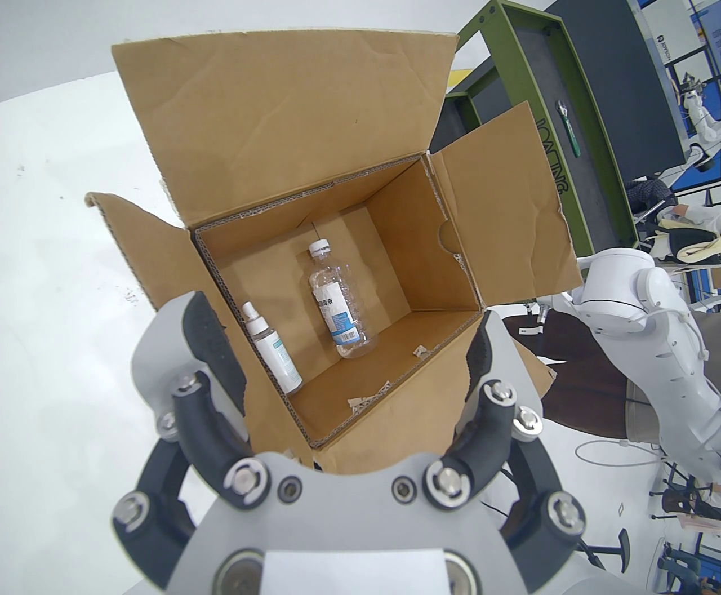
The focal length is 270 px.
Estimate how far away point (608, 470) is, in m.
2.17
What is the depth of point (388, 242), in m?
0.48
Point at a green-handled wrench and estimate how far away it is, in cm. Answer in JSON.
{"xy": [569, 129], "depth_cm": 66.6}
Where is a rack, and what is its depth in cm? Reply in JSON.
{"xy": [620, 85], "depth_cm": 73.0}
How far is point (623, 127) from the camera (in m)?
0.78
